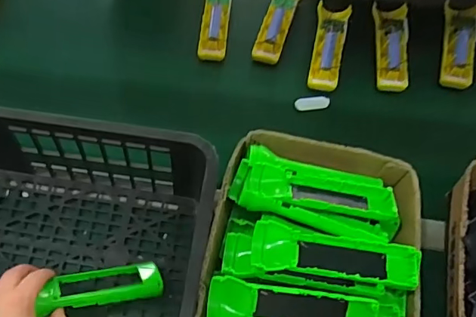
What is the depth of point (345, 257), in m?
0.46
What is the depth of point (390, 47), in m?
0.71
